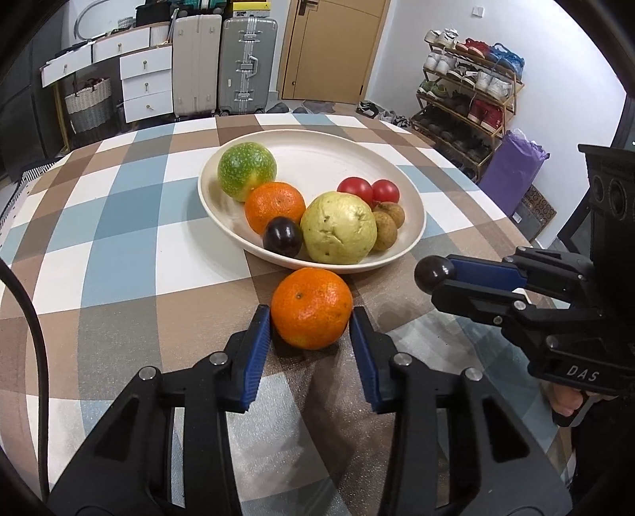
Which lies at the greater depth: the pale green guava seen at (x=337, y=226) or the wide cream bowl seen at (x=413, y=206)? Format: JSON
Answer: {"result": "wide cream bowl"}
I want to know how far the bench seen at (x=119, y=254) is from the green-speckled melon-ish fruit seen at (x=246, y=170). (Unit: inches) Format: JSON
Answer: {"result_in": 5.3}
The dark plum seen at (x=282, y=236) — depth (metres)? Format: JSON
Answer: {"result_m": 0.157}
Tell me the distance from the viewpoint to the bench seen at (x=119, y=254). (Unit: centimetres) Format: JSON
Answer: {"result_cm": 16.3}
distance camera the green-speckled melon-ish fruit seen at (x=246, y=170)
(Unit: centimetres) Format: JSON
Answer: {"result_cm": 18.7}
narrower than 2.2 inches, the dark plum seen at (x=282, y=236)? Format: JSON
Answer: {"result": true}
